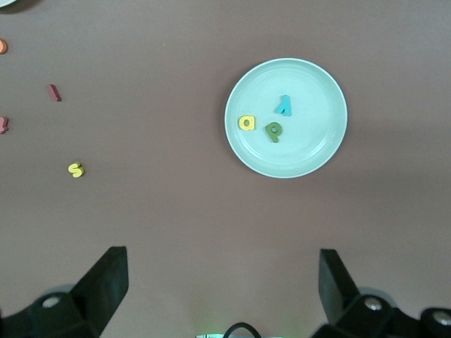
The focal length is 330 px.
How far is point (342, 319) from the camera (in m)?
0.099
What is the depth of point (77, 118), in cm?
55.2
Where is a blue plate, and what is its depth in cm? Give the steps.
Location: (314, 129)
Opposite edges: (225, 118), (347, 118)
Size in pixels = 347 − 225 = 122 px
Physical size ≈ 19.7 cm
Depth = focal length × physical size ÷ size in pixels = 330 × 19.7 ÷ 122 = 53.3 cm
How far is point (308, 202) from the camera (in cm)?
59.3
